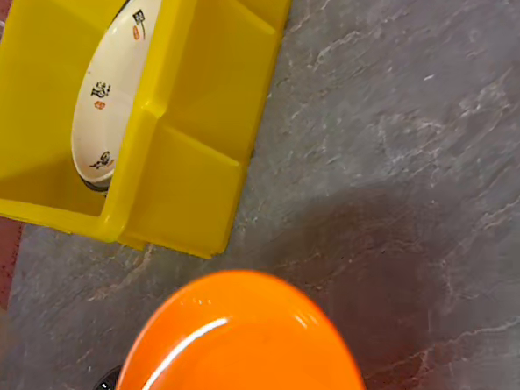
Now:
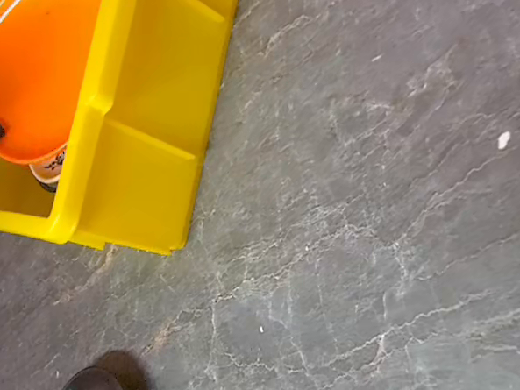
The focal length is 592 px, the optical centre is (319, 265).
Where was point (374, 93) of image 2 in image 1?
[426, 111]
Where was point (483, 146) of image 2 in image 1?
out of view
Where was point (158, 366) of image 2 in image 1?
hidden
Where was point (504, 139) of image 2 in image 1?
out of view
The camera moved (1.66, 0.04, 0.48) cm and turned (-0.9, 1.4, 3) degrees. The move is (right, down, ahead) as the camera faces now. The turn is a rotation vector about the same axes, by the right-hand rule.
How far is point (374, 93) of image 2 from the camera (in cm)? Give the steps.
Match in image 1: (426, 111)
Lens distortion: small, but non-square pixels can throw off triangulation
Depth: about 32.7 cm
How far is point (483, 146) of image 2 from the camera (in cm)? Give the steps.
Match in image 1: out of view, so can't triangulate
Depth: about 27.5 cm
